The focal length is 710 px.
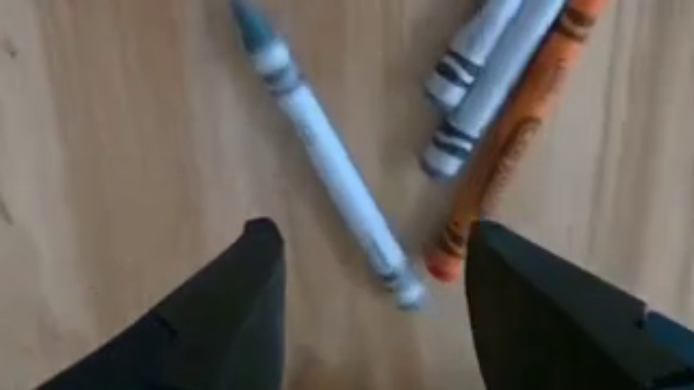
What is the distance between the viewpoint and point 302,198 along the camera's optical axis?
0.580ft

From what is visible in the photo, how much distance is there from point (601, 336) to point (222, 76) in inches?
4.41

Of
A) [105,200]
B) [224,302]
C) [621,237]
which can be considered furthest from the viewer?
[621,237]

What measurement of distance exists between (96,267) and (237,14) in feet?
0.25

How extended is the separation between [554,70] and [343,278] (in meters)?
0.07

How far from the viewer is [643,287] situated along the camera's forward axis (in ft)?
0.66

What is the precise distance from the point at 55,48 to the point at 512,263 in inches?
4.52

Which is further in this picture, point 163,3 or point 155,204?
point 155,204

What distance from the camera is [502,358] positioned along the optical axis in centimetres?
9.3

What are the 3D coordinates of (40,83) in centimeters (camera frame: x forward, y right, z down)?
(15.6, -7.0, -2.6)

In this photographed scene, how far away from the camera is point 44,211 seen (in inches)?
6.74

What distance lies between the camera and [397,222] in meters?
0.18

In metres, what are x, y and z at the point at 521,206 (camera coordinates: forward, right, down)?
(0.184, 0.045, 0.003)

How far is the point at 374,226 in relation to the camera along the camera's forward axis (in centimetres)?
17.6

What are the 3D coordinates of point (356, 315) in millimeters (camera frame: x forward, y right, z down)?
(194, 2, 32)

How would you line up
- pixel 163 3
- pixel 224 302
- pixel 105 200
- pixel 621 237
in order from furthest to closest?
pixel 621 237
pixel 105 200
pixel 163 3
pixel 224 302

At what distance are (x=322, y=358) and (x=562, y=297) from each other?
0.13m

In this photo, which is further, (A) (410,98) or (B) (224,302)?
(A) (410,98)

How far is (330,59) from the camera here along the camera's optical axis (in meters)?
0.16

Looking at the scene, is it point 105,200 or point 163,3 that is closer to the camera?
point 163,3

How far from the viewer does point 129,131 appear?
16.4 centimetres

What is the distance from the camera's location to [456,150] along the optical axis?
0.552 feet

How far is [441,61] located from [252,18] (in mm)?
45
